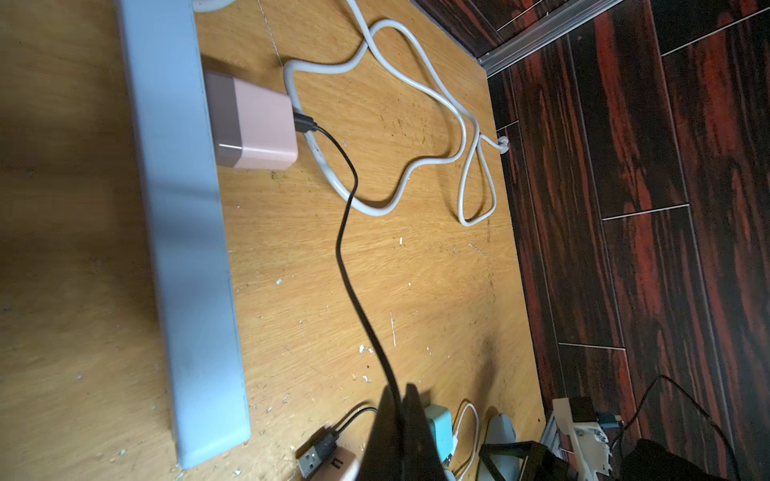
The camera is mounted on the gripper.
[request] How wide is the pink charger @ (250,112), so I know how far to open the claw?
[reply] 4.5 centimeters
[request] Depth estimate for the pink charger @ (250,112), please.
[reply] 14.7 centimeters
